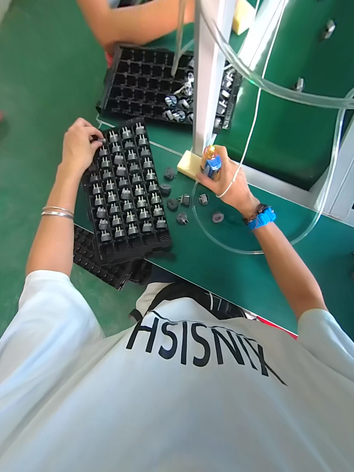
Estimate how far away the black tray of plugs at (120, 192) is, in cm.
45.8
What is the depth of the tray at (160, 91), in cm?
45.2
